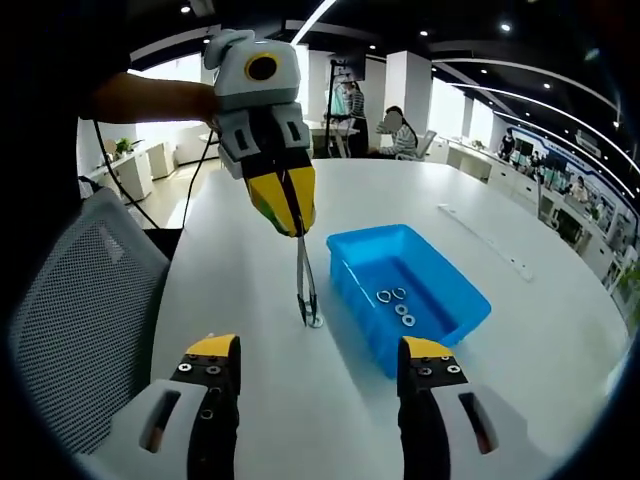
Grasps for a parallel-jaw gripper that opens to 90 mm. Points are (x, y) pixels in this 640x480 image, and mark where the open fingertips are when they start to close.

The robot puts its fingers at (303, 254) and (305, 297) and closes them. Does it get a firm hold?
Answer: Yes

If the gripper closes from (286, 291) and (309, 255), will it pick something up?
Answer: Yes

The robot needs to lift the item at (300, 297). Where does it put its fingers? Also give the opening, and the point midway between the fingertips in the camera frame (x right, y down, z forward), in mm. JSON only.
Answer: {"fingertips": [[288, 263], [325, 269]], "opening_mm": 31, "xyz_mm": [-12, 18, 168]}

